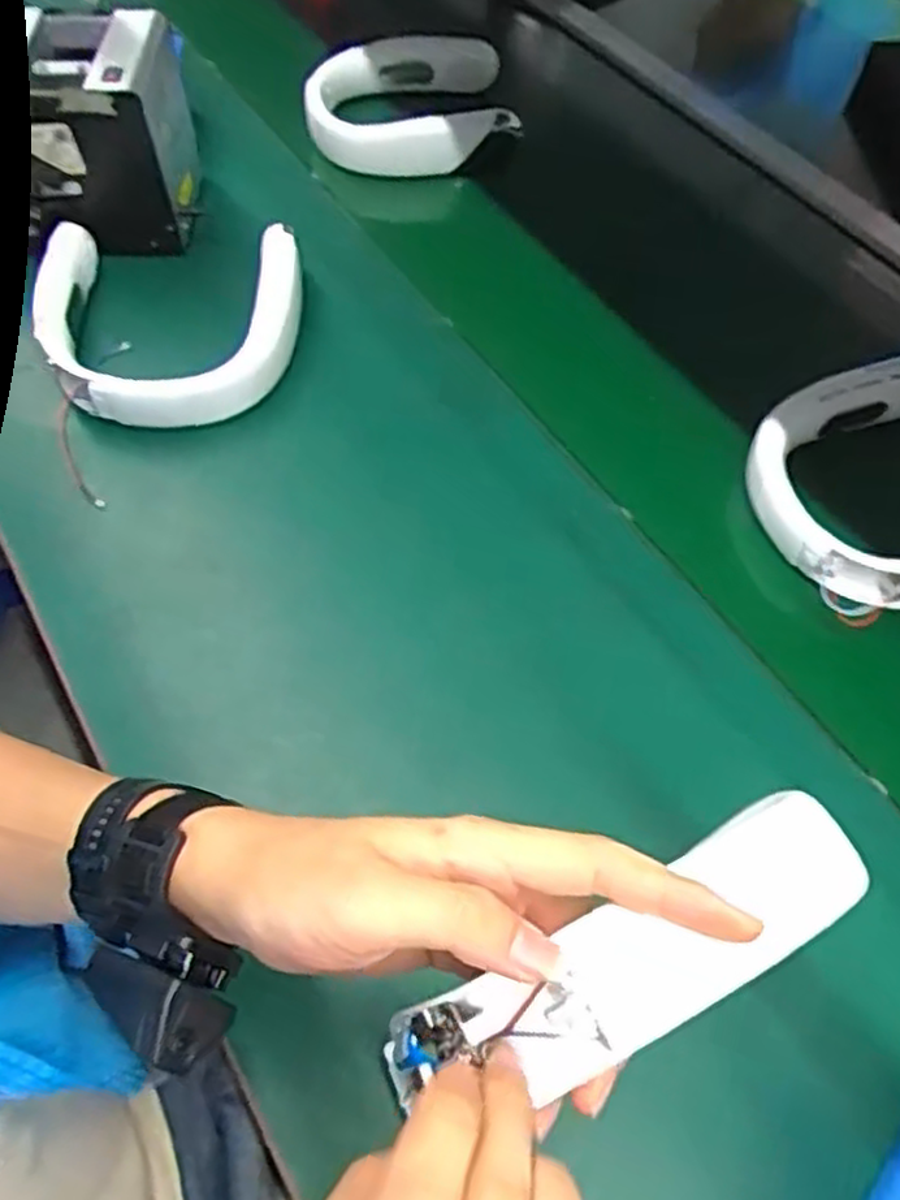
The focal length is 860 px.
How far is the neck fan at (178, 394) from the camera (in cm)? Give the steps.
Edges: (31, 323), (301, 323)
Actual span: about 21.3 cm
Span in pixels = 301 - 31 = 270 px
Depth = focal length * actual span / span in pixels = 860 * 21.3 / 270 = 67.8 cm
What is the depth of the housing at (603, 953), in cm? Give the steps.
Edges: (396, 1104), (847, 839)
Actual span: about 18.3 cm
Span in pixels = sqrt((847 - 396)^2 + (1104 - 839)^2) = 523 px
Depth = focal length * actual span / span in pixels = 860 * 18.3 / 523 = 30.1 cm
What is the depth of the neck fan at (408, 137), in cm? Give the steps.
Edges: (304, 118), (519, 118)
Actual span: about 21.2 cm
Span in pixels = 519 - 304 = 215 px
Depth = focal length * actual span / span in pixels = 860 * 21.2 / 215 = 84.8 cm
